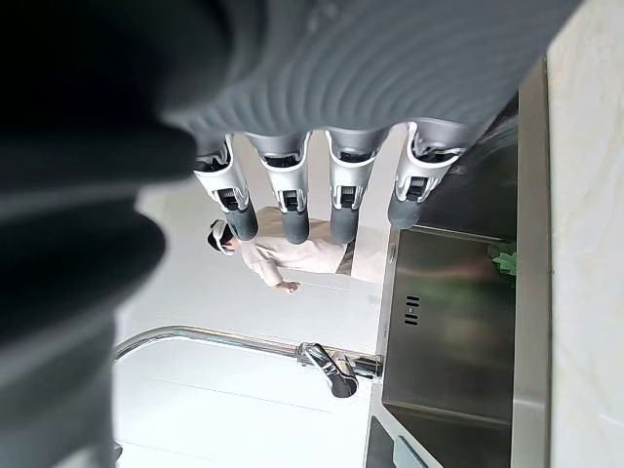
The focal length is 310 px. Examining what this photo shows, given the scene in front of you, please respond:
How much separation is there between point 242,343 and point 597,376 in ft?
1.300

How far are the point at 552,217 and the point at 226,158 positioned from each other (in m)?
0.173

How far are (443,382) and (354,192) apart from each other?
0.419 m

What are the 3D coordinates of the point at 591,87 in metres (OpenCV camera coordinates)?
(0.151, -0.084, 0.156)

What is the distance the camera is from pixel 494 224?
1.549 ft

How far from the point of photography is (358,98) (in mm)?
62

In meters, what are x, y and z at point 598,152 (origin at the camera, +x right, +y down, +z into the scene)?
(0.143, -0.046, 0.145)

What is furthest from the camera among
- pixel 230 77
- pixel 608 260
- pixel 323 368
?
pixel 323 368

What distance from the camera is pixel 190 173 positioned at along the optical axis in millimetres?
74

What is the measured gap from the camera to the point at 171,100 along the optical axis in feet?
0.176

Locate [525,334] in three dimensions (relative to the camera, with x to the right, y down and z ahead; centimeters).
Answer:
(12.5, 4.7, 17.0)

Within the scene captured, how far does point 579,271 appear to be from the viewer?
144 millimetres

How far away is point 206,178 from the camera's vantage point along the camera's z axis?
0.130 meters

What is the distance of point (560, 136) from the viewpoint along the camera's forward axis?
0.172 metres

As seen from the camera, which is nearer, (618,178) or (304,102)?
(304,102)

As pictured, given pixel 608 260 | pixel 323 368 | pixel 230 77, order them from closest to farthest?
pixel 230 77 → pixel 608 260 → pixel 323 368

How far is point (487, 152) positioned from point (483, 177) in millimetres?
64

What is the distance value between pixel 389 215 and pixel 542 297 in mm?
91

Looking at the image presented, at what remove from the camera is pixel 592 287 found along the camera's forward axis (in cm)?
13.6

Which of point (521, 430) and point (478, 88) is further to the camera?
point (521, 430)

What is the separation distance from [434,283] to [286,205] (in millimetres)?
420

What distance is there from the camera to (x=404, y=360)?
18.44 inches

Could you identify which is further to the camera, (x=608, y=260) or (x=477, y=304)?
(x=477, y=304)
